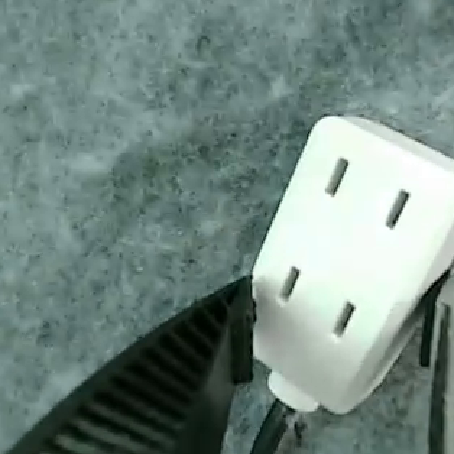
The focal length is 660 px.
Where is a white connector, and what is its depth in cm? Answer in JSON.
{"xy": [378, 208], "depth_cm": 12.1}
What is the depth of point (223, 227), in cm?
15.4
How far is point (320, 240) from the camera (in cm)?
12.5
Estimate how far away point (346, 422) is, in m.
0.15
